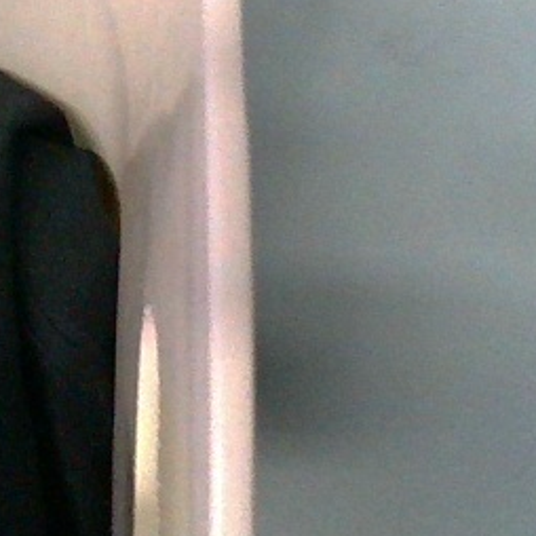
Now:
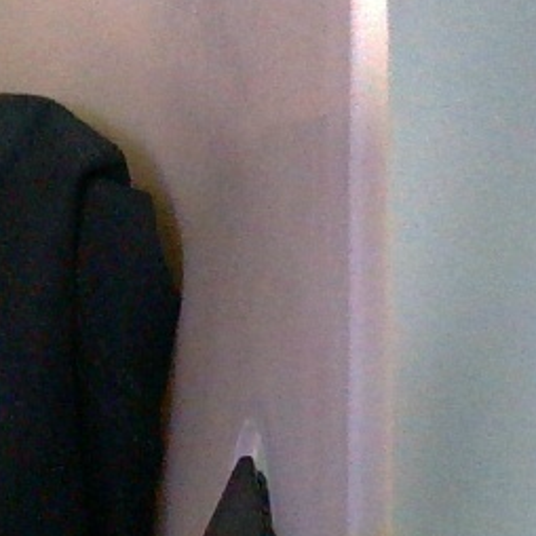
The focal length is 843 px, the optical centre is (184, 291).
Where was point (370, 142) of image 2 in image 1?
moved
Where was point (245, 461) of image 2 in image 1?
on the gripper
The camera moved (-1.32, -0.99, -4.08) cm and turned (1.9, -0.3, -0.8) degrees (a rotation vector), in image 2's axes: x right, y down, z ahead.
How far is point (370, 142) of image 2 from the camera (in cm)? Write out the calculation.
Same point in image 1: it moved, so can't triangulate
Depth by eye ≈ 6.9 cm
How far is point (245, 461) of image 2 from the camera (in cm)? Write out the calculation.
Same point in image 1: it moves with the camera, so can't triangulate
Depth by eye ≈ 9.5 cm
